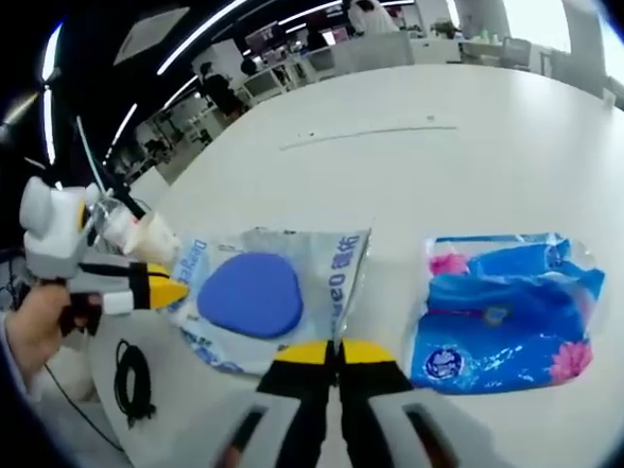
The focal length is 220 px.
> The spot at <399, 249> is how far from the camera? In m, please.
0.159 m
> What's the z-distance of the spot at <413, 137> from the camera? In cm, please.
25.1 cm
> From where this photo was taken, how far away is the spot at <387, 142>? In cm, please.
26.2 cm
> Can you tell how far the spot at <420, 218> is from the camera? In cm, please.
16.9 cm
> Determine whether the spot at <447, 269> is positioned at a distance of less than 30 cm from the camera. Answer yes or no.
yes
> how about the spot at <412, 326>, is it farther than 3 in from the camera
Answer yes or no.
yes
